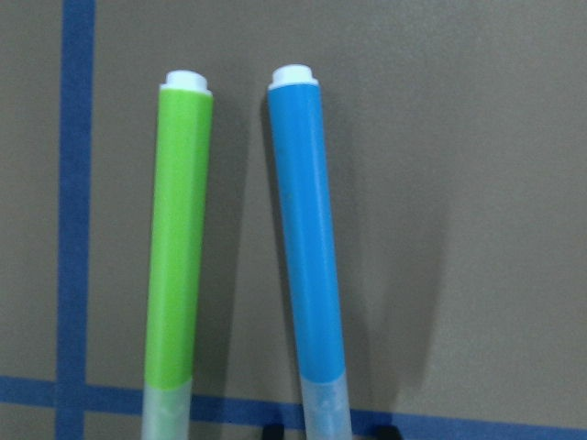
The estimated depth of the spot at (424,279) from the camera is one hundred forty-four millimetres.
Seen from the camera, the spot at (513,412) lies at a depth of one hundred fifty-two millimetres.
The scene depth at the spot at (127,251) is one hundred forty-one millimetres.
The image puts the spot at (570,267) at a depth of one hundred forty-five millimetres.
